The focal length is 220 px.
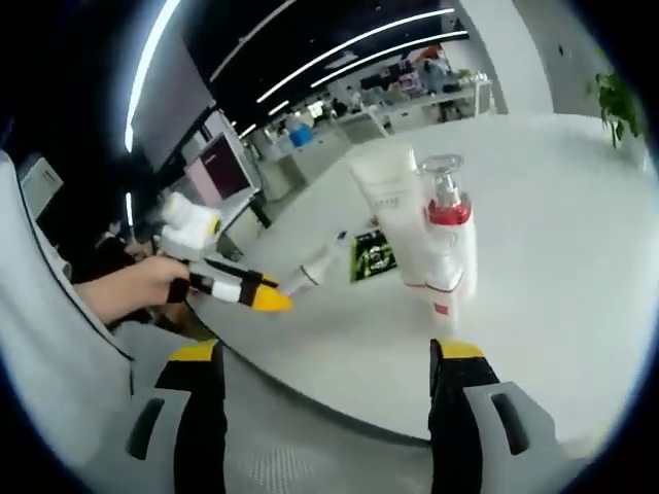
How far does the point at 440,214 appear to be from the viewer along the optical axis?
16.4 centimetres

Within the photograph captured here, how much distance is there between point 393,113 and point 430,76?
6.291 ft

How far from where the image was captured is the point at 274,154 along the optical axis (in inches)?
129.05

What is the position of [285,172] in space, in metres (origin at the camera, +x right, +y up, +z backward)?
(-0.685, 1.285, -3.519)

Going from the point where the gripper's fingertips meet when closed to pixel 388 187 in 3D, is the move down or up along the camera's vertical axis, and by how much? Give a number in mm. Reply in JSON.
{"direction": "up", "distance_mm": 107}

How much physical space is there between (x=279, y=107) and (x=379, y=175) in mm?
5354

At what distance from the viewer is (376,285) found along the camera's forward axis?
0.316m

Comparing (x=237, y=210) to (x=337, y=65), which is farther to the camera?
(x=337, y=65)

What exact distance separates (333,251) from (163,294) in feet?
1.056

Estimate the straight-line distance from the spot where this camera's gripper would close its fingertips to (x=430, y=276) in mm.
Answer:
89

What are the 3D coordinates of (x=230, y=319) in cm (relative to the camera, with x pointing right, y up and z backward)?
(-21.1, -15.7, -43.0)

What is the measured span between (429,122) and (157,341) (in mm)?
2904

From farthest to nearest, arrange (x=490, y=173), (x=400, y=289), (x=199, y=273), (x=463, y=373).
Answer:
1. (x=490, y=173)
2. (x=400, y=289)
3. (x=199, y=273)
4. (x=463, y=373)

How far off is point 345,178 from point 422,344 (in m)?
0.677

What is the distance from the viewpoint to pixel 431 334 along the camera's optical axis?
0.212 meters

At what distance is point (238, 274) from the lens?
286 millimetres

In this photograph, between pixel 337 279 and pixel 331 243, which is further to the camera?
pixel 331 243

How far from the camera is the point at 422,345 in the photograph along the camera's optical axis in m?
0.209

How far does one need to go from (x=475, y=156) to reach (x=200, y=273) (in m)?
0.665

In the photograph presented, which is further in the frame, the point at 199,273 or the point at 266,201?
the point at 266,201

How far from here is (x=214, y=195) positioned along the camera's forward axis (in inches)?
31.15

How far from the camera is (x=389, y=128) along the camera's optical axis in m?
2.134

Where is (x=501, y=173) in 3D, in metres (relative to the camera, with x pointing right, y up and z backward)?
(0.396, 0.168, -0.352)

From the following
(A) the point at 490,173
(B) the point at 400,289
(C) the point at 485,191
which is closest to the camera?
(B) the point at 400,289

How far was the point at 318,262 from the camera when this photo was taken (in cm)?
28.1

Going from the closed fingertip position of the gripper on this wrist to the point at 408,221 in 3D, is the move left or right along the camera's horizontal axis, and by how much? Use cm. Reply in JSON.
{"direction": "right", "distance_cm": 6.4}

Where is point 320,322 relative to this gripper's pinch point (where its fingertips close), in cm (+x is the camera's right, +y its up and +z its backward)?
(-1.9, -5.6, -18.4)
